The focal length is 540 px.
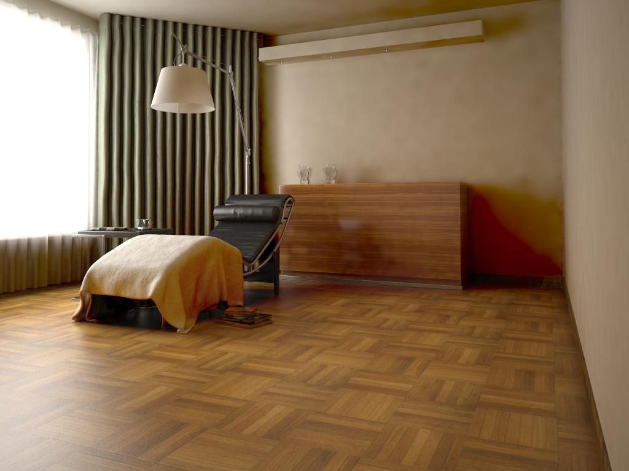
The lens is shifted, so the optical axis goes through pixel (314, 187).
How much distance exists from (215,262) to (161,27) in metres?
2.75

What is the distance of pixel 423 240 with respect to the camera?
4.60 metres

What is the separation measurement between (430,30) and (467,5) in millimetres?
388

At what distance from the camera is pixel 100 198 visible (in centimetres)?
497

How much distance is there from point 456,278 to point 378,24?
253 centimetres

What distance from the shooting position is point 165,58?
205 inches

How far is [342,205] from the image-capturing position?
193 inches

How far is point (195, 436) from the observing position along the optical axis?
1.71m

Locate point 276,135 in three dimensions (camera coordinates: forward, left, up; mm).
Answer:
(5680, 402, 534)

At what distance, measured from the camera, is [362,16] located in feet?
16.7

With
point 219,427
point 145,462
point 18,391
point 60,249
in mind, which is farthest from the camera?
point 60,249

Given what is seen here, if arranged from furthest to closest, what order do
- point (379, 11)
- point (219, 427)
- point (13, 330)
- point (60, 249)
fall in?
point (379, 11) → point (60, 249) → point (13, 330) → point (219, 427)

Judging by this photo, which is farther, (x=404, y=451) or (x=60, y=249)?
(x=60, y=249)

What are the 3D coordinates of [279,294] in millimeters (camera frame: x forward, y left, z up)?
(4282, 274, -853)

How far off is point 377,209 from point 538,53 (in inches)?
76.3

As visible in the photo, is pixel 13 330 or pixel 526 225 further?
pixel 526 225

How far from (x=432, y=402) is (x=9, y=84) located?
155 inches

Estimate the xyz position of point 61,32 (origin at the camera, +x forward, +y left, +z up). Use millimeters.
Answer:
(4709, 2199, 1338)

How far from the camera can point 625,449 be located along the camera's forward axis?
1.05 m

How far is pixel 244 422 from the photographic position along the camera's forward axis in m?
1.81

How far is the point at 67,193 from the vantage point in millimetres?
4712

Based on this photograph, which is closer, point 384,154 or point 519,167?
point 519,167

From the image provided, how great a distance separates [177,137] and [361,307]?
257 cm
